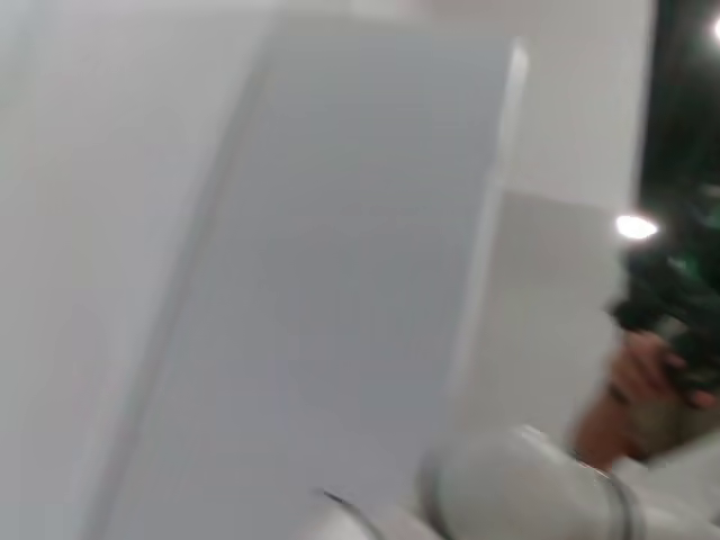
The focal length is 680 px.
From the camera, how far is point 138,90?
81.1 centimetres

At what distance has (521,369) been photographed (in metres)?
1.949

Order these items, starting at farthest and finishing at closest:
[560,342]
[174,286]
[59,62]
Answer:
1. [560,342]
2. [174,286]
3. [59,62]

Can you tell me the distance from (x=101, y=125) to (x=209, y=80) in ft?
0.843

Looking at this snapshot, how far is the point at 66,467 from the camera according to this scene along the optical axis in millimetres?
770

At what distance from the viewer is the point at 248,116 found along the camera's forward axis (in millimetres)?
1050

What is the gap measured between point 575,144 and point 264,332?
1.819 metres

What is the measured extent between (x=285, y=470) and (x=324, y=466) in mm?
47

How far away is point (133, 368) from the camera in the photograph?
2.860 feet

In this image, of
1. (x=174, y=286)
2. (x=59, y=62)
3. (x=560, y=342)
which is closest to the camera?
(x=59, y=62)

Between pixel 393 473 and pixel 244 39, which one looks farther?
pixel 244 39

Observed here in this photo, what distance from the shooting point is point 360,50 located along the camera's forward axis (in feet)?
3.567

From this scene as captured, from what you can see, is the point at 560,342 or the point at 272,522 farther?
the point at 560,342

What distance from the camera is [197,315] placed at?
91.3 centimetres

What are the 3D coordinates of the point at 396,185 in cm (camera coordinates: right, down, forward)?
(6.3, -12.5, 97.4)

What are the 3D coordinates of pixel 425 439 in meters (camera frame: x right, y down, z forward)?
(0.087, 0.198, 0.815)

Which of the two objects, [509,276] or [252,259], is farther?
[509,276]

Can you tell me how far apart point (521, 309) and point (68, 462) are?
5.133ft

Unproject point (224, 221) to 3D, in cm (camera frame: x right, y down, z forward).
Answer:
(-18.2, -7.4, 97.3)

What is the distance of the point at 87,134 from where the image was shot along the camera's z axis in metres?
0.729

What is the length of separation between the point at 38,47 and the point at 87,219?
0.606ft

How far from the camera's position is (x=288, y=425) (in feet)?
2.751

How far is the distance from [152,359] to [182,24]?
0.434m
